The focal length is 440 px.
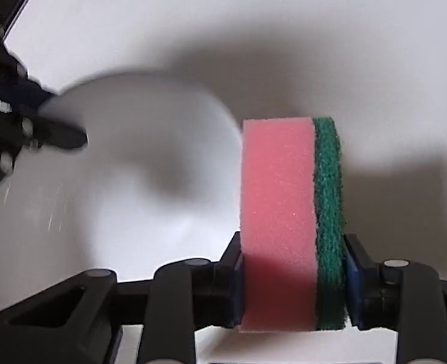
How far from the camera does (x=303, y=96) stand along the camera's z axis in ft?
0.891

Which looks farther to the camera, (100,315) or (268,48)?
(268,48)

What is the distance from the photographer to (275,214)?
126 millimetres

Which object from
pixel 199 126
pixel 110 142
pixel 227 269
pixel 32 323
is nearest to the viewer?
pixel 32 323

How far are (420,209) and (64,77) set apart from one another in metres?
0.277

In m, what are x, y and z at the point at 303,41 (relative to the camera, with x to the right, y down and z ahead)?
(0.052, -0.094, 0.286)

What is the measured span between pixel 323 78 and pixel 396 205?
0.306 feet

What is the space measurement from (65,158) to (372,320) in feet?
0.659

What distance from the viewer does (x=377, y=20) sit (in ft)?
0.903

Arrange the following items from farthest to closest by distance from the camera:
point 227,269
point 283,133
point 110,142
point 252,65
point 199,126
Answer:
point 252,65, point 110,142, point 199,126, point 283,133, point 227,269

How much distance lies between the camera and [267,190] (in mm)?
129

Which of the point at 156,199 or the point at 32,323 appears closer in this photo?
the point at 32,323

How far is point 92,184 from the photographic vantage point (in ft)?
0.846

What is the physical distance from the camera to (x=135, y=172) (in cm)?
26.0

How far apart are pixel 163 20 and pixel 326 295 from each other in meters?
0.271

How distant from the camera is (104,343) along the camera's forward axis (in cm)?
7.9

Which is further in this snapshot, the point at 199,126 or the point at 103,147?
the point at 103,147

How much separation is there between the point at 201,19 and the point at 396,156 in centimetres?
17.4

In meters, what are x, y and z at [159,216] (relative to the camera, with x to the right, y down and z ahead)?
(-0.038, 0.020, 0.262)

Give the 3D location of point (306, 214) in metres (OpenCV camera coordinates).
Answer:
(0.023, 0.009, 0.124)

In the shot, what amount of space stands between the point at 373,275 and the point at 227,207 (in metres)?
0.146

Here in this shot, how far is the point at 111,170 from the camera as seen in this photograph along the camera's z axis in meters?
0.259

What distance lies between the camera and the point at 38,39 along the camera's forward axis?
1.202 feet
